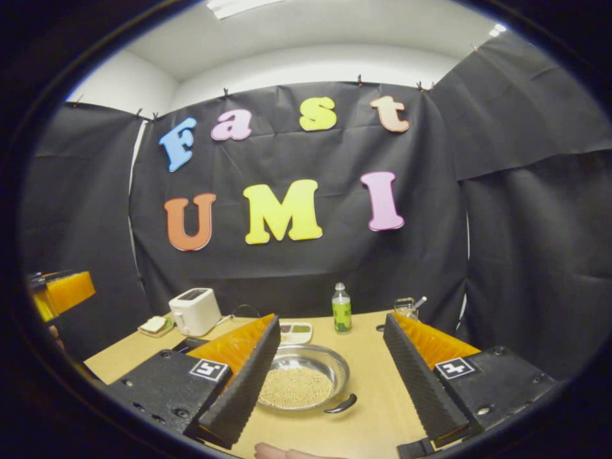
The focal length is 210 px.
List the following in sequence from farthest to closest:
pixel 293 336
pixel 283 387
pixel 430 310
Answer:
pixel 430 310, pixel 293 336, pixel 283 387

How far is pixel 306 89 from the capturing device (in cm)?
98.9

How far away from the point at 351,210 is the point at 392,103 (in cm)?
79.2

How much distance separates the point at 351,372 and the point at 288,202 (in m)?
0.82

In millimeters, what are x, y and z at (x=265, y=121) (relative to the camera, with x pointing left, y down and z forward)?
(238, -678, 1002)

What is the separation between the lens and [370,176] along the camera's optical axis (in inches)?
36.37

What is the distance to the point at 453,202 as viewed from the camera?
2.782 ft

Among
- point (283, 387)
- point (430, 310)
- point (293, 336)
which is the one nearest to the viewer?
point (283, 387)

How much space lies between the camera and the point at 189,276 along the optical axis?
0.94 m

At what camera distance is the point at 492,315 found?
1.869 feet

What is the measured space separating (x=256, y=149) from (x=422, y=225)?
0.94 m

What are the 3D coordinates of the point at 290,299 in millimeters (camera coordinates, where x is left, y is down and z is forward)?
(81, 371, 936)

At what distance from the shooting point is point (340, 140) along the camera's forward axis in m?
0.96

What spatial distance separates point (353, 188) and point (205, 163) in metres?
0.78

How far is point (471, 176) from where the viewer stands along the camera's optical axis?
2.361 feet

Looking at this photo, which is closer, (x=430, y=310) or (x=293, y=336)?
(x=293, y=336)

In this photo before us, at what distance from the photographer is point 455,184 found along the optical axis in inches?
33.56

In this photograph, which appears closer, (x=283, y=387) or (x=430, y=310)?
(x=283, y=387)

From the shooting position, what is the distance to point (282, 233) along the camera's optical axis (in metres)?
0.97

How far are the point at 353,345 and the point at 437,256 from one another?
2.081ft

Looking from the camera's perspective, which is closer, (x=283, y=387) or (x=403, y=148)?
(x=283, y=387)

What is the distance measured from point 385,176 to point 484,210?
1.672 feet

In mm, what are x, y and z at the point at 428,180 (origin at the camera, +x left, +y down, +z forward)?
(-596, -283, 882)
